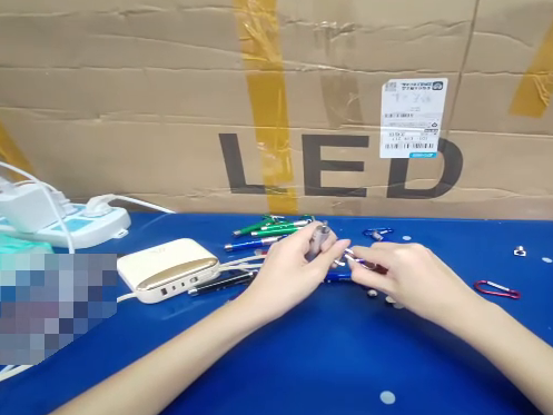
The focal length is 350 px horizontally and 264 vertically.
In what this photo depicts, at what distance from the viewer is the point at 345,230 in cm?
49.3

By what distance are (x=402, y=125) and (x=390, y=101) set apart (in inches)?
1.69

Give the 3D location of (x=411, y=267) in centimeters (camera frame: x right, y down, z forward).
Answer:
(10.6, 6.2, 26.1)

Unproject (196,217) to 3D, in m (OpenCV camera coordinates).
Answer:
(-0.123, 0.022, 0.598)

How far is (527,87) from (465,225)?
24.8 centimetres

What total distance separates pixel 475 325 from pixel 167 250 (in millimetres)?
325

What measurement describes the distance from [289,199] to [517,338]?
1.228 feet

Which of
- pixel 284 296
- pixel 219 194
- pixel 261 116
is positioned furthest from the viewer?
pixel 219 194

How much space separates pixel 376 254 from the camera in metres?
0.287

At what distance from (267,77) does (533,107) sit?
1.054ft

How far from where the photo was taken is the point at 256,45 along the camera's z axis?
398mm

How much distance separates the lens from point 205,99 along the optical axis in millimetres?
462

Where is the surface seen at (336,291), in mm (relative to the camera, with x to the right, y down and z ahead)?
(63, 117, 361)

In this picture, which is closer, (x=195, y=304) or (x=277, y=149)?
(x=195, y=304)

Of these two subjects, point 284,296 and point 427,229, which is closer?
point 284,296

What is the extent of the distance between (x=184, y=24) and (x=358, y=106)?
0.720ft

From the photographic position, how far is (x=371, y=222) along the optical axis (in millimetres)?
509

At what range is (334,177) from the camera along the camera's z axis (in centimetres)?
49.8

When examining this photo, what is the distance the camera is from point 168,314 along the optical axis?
15.38 inches

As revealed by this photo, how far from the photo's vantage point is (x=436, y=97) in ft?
1.275

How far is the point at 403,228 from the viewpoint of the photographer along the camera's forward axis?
1.565 feet

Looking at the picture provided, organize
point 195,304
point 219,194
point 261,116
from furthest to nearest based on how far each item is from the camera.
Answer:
point 219,194, point 261,116, point 195,304

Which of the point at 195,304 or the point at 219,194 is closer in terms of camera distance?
the point at 195,304
